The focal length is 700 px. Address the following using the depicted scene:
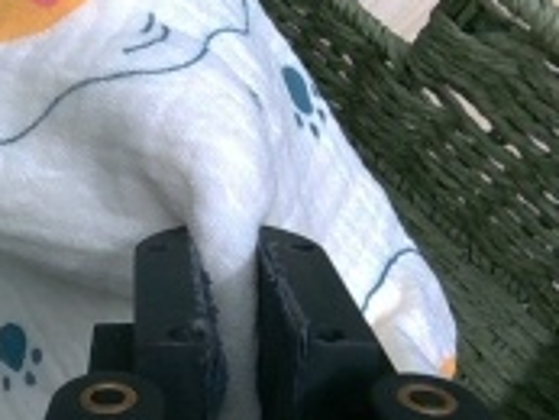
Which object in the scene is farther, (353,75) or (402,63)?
(353,75)

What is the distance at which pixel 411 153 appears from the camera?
0.24 metres

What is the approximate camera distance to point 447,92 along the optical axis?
0.671ft

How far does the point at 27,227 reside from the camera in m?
0.11

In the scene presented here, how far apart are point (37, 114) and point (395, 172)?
0.561 ft

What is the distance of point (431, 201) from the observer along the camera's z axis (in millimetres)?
262

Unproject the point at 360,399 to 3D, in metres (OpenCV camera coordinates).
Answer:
(0.008, 0.020, 0.076)

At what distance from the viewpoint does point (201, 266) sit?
3.80 inches

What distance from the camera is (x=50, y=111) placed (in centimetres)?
11.2

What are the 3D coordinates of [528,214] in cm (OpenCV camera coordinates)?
(7.2, 0.2, 22.1)

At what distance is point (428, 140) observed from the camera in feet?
0.76

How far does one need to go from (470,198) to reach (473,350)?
0.183ft

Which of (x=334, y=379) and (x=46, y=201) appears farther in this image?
(x=46, y=201)

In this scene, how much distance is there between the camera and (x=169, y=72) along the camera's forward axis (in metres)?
0.11

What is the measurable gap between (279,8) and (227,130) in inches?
5.70

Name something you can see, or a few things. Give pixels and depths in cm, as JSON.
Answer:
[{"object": "white cloth", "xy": [124, 114], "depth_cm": 10.5}]

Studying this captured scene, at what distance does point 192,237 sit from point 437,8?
10.8cm

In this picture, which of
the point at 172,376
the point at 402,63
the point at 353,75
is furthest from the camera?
the point at 353,75
